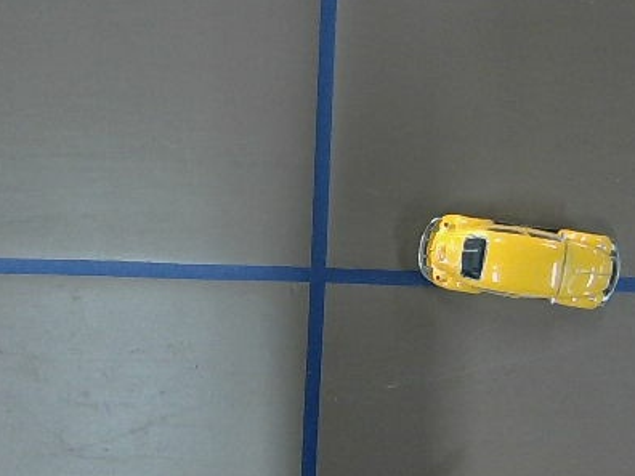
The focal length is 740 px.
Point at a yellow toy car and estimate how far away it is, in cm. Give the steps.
Pixel: (570, 266)
Endpoints: (419, 247), (617, 274)
Apparent span = sqrt((617 - 419)^2 + (274 - 247)^2) = 200 px
Actual span ≈ 12.0 cm
Distance = focal length * actual span / apparent span = 740 * 12.0 / 200 = 44.4 cm
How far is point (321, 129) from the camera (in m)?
0.478
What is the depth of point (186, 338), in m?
0.495
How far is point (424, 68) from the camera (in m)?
0.474
